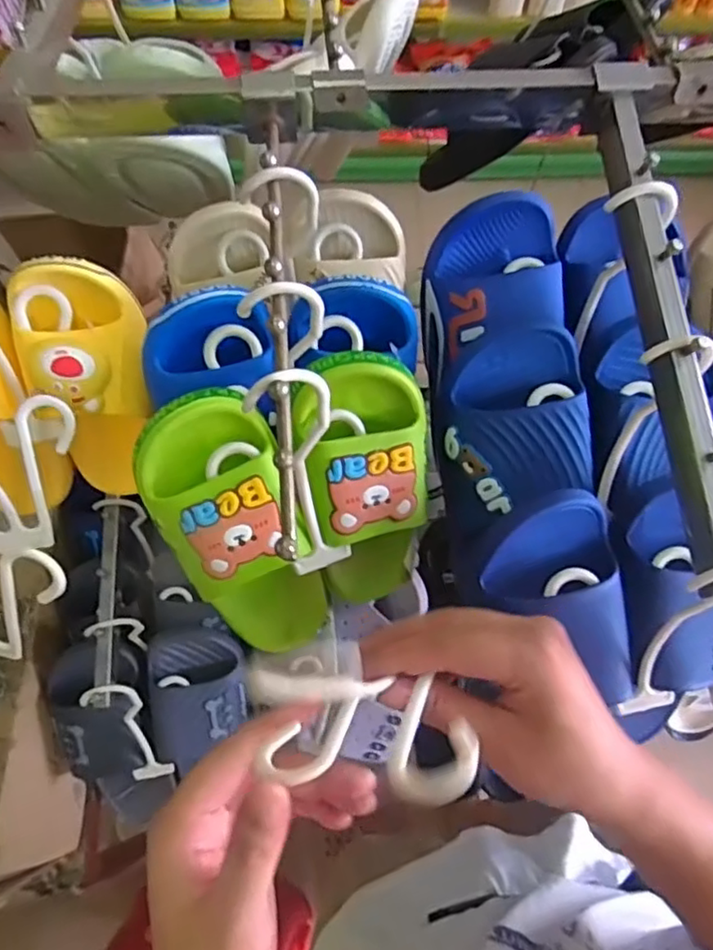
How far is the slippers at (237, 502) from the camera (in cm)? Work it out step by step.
Opposite edges: (280, 372), (280, 653)
Physical size ≈ 19.9 cm
Size in pixels = 653 − 372 = 281 px
Focal length ≈ 620 px
Depth = focal length × physical size / size in pixels = 620 × 19.9 / 281 = 43.9 cm
